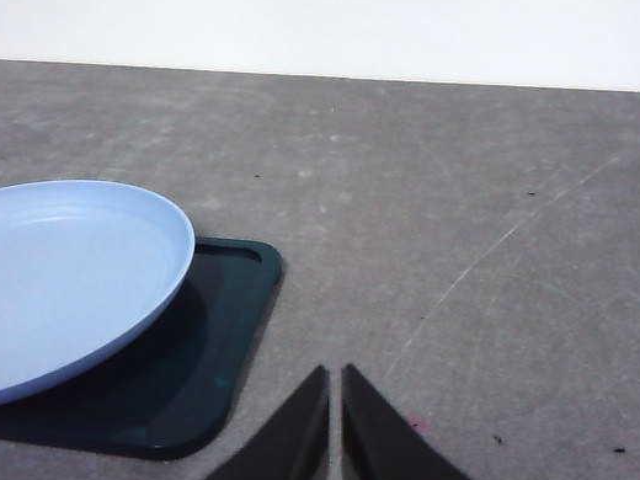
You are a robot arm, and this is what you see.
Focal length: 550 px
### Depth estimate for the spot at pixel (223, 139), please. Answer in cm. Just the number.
54.0

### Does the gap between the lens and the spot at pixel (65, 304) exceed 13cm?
Yes.

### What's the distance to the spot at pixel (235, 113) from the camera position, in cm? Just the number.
60.0

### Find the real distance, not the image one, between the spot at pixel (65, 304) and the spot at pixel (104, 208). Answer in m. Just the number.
0.087

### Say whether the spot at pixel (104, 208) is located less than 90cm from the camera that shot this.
Yes.

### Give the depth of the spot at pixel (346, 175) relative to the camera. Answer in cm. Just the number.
47.7

